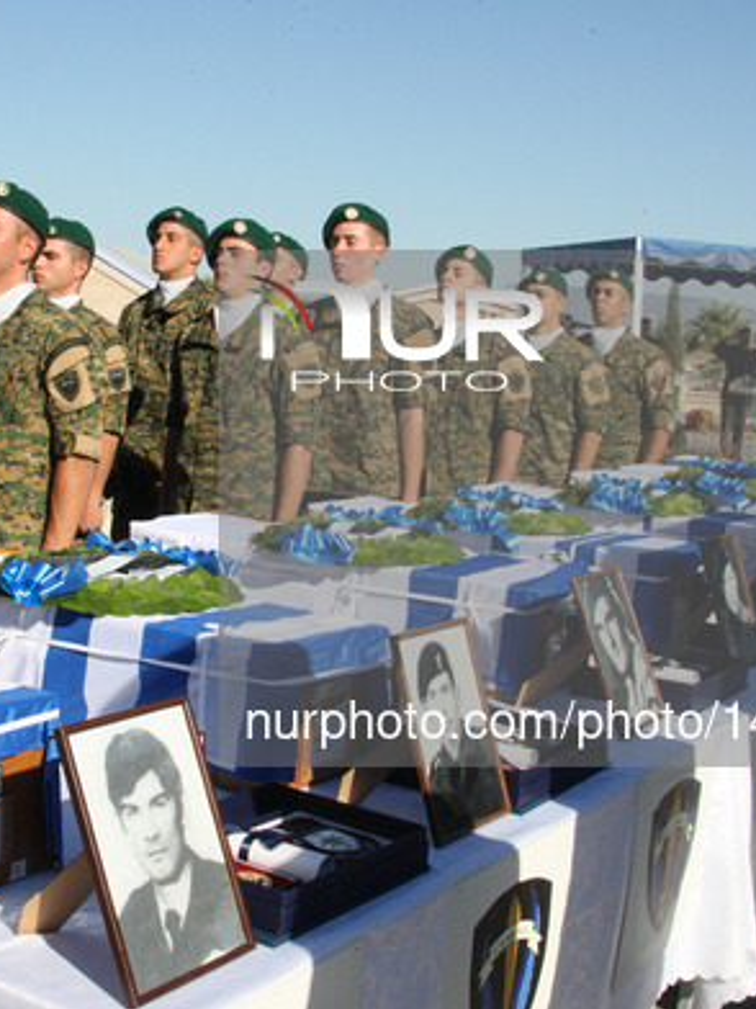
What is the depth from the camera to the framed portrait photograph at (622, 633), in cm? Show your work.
Edge pixels: (592, 572), (637, 716)
True span across the line of sight ≈ 25.2 cm
Span in the image = sqrt((637 - 592)^2 + (716 - 572)^2) = 151 px
Focal length ≈ 1140 px
Distance from the camera = focal length * true span / span in the image = 1140 * 25.2 / 151 = 190.3 cm
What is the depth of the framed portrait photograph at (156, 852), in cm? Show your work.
Edge pixels: (119, 714), (191, 982)
True span across the line of sight ≈ 29.2 cm
Span in the image = sqrt((191 - 119)^2 + (982 - 714)^2) = 278 px
Distance from the camera = focal length * true span / span in the image = 1140 * 29.2 / 278 = 119.7 cm
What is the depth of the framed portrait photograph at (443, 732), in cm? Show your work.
Edge pixels: (425, 627), (473, 832)
True span across the line of sight ≈ 29.0 cm
Span in the image = sqrt((473 - 425)^2 + (832 - 627)^2) = 211 px
Distance from the camera = focal length * true span / span in the image = 1140 * 29.0 / 211 = 156.7 cm
